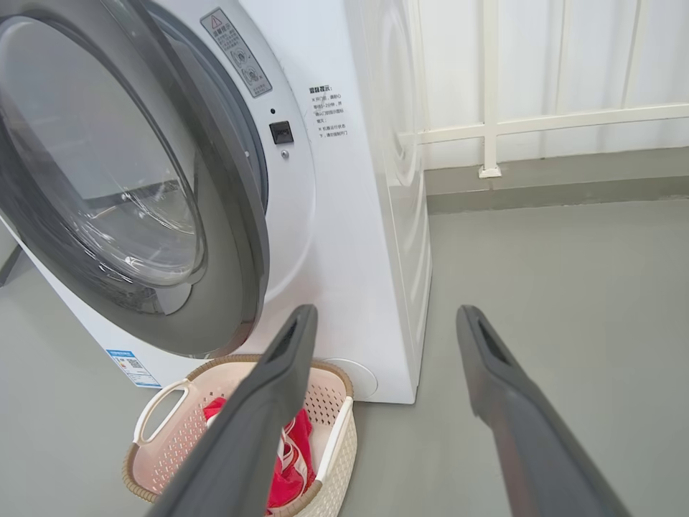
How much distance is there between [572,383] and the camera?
0.554 m

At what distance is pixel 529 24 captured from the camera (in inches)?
42.02

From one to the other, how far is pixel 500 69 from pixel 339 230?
3.480 feet

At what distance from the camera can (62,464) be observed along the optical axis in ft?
2.163

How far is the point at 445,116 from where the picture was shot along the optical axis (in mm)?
1258

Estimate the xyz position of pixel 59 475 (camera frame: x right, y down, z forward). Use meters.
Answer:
(-0.524, 0.397, 0.639)

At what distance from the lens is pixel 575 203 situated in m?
1.079

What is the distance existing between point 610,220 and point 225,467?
1.211m

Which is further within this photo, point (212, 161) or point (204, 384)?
point (204, 384)

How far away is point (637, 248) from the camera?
32.52 inches

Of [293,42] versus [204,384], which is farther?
[204,384]

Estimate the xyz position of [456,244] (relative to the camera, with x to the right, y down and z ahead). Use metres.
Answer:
(0.331, -0.041, 1.031)

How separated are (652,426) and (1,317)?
1.871 m

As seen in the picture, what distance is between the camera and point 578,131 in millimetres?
1213

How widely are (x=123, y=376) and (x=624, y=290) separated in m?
1.160

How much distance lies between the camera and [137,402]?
75.9 cm

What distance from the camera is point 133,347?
2.212ft

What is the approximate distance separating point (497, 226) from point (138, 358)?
3.255ft

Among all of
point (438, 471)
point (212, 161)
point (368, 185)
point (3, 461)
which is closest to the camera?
point (212, 161)

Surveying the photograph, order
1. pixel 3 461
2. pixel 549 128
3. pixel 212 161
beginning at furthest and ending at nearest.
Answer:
pixel 549 128 > pixel 3 461 > pixel 212 161

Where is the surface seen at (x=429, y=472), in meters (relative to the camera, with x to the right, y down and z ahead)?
(0.124, 0.318, 0.489)

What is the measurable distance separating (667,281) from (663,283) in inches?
0.45

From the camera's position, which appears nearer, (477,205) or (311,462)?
(311,462)
